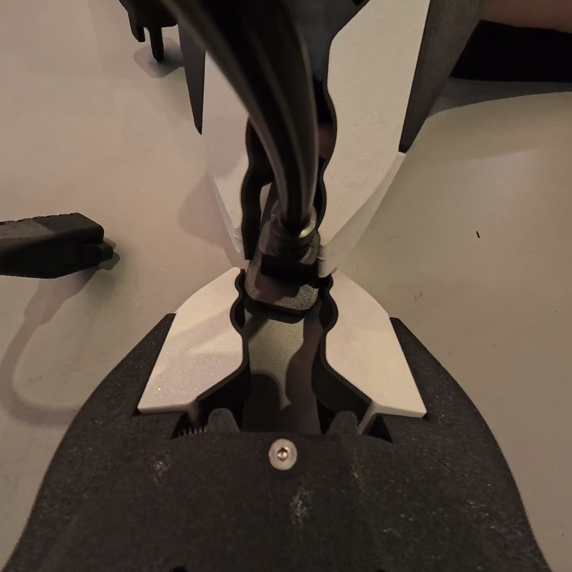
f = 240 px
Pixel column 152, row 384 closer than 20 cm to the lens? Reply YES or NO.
YES.
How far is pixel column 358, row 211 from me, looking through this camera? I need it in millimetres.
89 mm.
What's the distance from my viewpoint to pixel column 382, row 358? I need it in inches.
3.0 in.
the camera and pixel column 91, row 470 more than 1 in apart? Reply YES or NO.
YES.
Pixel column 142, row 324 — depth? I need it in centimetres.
14.0 cm.
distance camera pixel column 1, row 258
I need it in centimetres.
10.3 cm.
